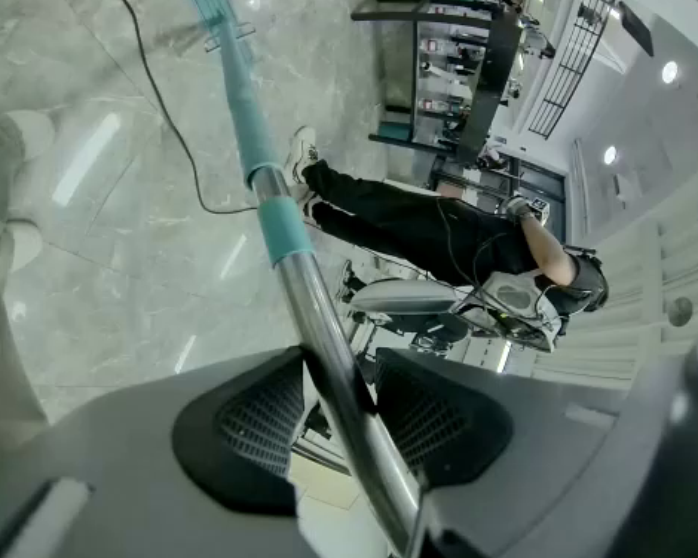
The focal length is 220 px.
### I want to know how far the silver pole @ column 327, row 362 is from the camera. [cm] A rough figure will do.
Its depth is about 10 cm.

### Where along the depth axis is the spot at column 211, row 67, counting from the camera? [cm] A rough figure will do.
38 cm.

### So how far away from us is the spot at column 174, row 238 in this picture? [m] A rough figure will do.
Approximately 0.56 m.

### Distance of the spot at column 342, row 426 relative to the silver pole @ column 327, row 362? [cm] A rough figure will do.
About 3 cm apart.

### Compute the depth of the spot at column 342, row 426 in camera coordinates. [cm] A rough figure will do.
It's roughly 9 cm from the lens.

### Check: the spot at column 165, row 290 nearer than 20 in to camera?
No.

